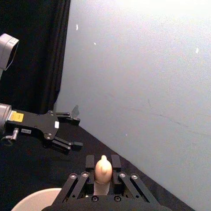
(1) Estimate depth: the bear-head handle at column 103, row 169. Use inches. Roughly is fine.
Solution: 6 in
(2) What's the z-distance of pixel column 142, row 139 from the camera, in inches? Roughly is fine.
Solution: 21 in
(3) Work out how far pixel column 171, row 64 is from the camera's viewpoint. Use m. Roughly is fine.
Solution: 0.47 m
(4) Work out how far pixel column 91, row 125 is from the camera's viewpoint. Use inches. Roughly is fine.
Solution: 28 in
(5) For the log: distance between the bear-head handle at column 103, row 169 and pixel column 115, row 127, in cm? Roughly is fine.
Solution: 48 cm
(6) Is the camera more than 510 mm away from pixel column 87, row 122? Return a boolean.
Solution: true
